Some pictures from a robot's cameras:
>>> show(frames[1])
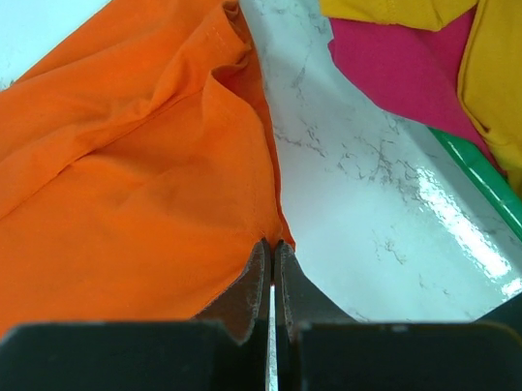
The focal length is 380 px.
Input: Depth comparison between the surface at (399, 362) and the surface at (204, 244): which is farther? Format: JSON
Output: {"answer": "surface at (204, 244)"}
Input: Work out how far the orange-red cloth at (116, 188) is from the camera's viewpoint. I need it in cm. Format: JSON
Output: {"answer_cm": 30.4}
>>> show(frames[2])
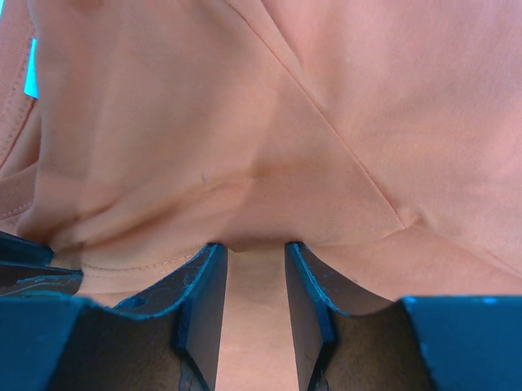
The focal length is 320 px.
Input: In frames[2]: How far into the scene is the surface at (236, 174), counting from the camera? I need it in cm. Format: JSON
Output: {"answer_cm": 14.4}
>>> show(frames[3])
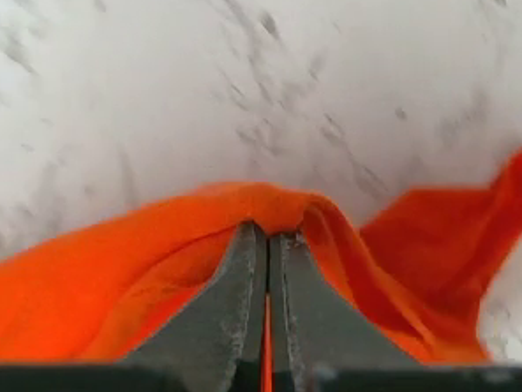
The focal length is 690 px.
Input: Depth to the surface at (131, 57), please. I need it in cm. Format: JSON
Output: {"answer_cm": 43.4}
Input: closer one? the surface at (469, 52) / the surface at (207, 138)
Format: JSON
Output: {"answer": "surface at (469, 52)"}
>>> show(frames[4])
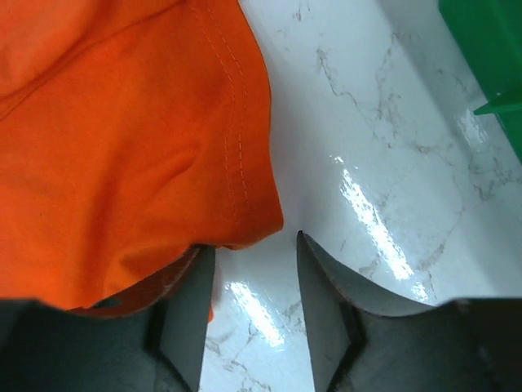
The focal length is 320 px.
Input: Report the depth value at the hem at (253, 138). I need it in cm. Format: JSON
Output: {"answer_cm": 13.8}
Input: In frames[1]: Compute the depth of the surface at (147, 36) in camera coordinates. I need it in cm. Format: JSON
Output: {"answer_cm": 29.0}
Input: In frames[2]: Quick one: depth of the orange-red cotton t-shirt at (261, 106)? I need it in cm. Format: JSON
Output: {"answer_cm": 13.8}
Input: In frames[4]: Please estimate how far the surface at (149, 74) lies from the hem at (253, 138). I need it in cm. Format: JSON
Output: {"answer_cm": 5.5}
